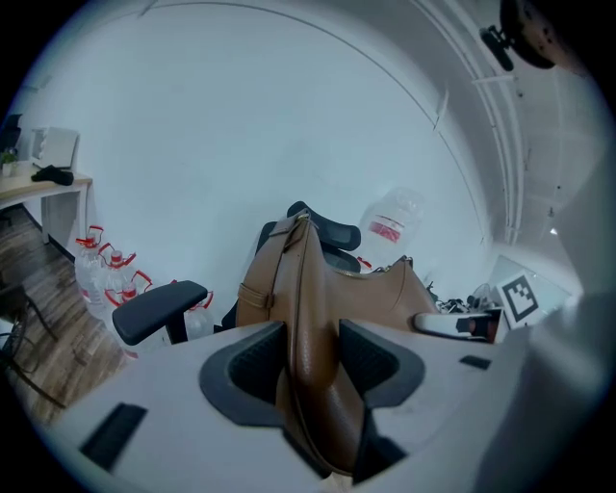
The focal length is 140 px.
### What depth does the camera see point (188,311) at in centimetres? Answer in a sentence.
It's roughly 46.7 cm from the lens.

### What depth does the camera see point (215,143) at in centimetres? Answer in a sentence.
It's roughly 51.1 cm from the lens.

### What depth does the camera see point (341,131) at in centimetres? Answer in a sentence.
It's roughly 64.3 cm from the lens.

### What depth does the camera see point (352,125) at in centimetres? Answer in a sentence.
It's roughly 64.4 cm from the lens.

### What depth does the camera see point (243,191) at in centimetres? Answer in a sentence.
It's roughly 62.1 cm from the lens.

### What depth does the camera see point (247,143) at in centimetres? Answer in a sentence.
It's roughly 55.7 cm from the lens.

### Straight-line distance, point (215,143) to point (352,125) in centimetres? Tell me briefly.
About 71.0 cm apart.

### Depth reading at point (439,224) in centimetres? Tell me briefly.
Close to 110.4 cm.

